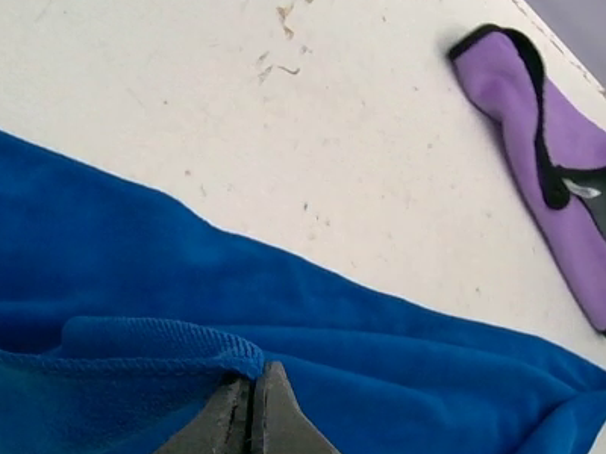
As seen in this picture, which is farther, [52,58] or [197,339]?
[52,58]

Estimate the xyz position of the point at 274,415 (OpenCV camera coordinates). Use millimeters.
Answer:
(-5, 34, 103)

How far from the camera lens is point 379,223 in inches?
15.53

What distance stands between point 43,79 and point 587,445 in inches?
17.28

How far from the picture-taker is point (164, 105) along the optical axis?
0.323 m

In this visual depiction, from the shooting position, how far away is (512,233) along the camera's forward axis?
1.577 ft

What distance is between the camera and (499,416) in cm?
39.4

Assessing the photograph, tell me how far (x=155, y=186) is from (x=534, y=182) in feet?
1.056

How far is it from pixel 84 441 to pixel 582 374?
16.49 inches

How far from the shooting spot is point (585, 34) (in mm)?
626

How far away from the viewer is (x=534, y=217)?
1.658ft

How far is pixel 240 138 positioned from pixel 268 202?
0.132ft

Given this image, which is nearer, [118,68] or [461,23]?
[118,68]

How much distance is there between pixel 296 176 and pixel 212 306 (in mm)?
104

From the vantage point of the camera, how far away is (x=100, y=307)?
0.263 metres

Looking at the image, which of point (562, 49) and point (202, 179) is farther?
point (562, 49)

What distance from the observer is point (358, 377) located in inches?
12.84

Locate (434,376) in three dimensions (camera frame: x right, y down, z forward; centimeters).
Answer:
(8.2, 9.4, 36.5)

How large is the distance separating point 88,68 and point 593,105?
0.524m

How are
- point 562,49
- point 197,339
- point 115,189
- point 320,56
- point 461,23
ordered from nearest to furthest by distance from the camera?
point 197,339 < point 115,189 < point 320,56 < point 461,23 < point 562,49

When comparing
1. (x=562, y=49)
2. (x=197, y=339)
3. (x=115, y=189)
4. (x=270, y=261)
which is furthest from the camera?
(x=562, y=49)

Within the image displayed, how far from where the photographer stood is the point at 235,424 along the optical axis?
9.8 centimetres

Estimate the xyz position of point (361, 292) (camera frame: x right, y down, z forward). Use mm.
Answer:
(36, 41, 362)
